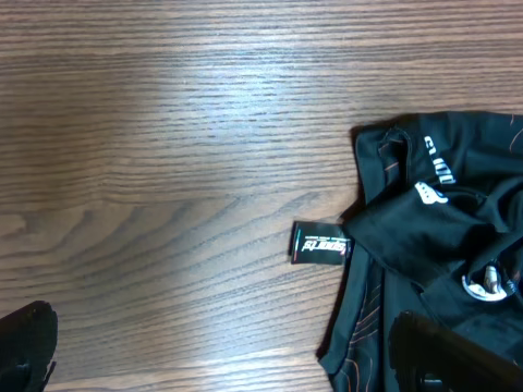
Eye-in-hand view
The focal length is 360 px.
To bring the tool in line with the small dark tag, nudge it right.
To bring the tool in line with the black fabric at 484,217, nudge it right.
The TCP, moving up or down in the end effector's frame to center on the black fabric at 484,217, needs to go 4 centimeters down.
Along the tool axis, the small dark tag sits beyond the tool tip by 14 centimeters.
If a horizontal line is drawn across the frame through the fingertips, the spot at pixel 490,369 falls below it.
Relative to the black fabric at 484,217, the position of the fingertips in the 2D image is lower.
